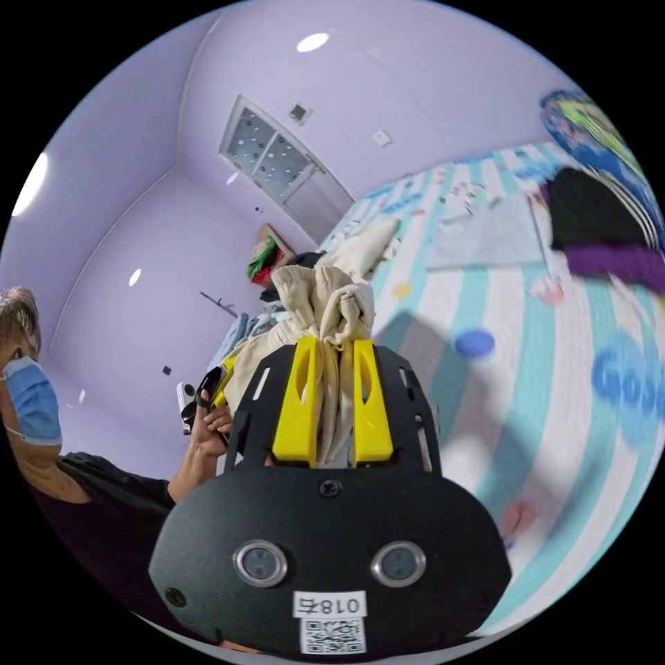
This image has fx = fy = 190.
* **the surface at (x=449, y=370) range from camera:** 26.5 cm
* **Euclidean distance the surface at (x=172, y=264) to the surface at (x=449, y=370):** 305.8 cm
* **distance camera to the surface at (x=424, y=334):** 33.3 cm
